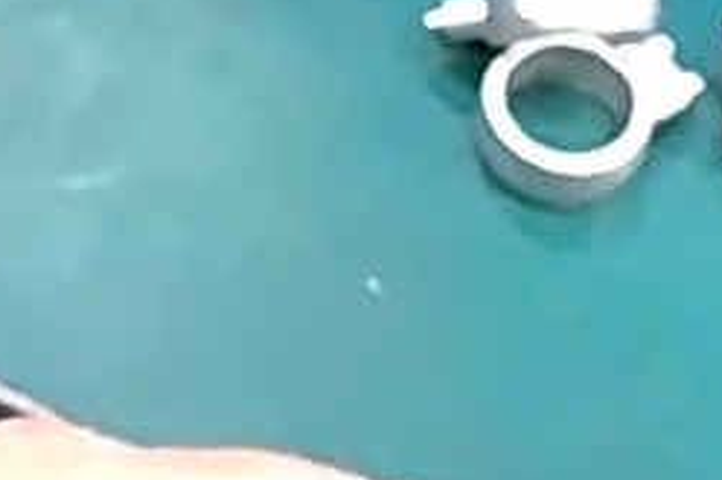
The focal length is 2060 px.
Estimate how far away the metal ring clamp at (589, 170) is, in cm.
31.0
